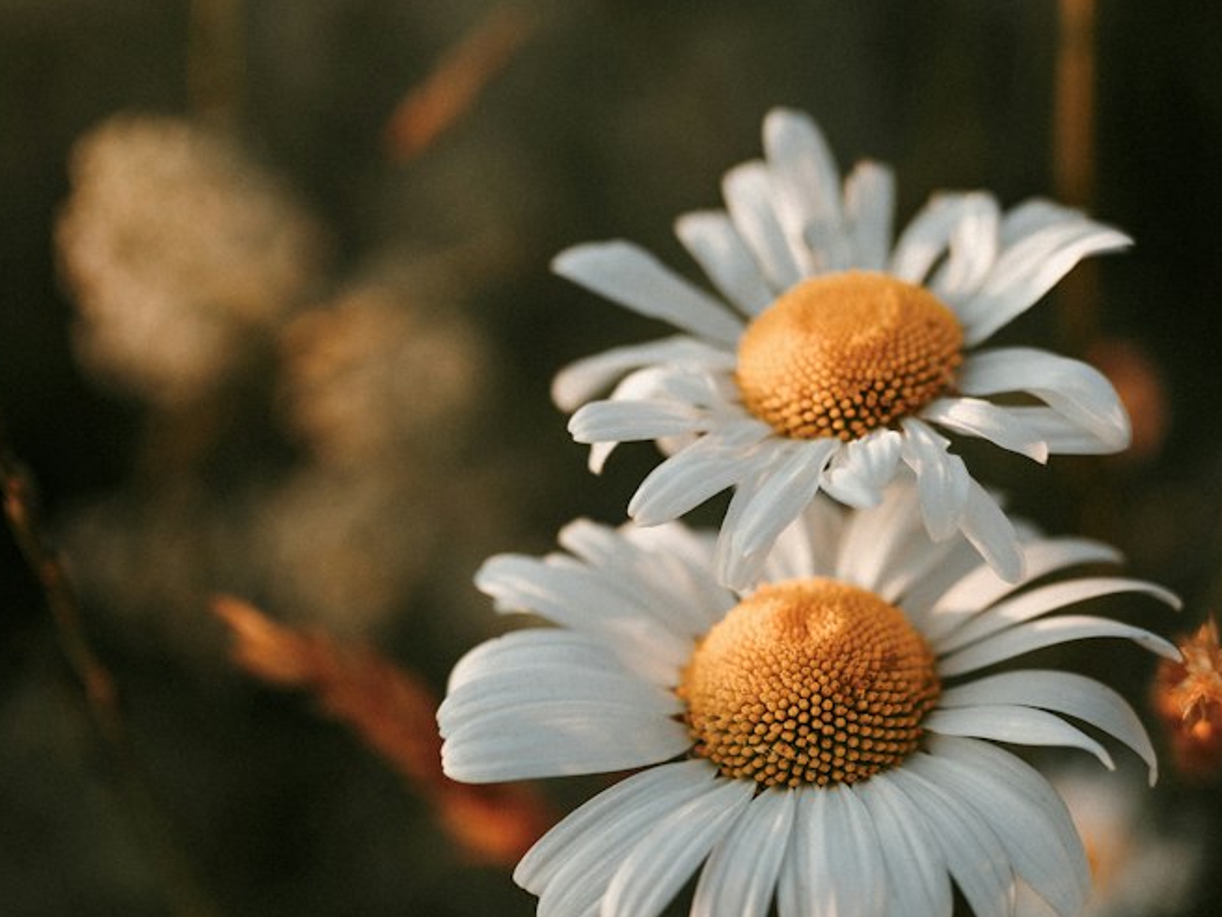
In reality, the yellow disc floret at column 809, row 686 is 0.017 m wide.
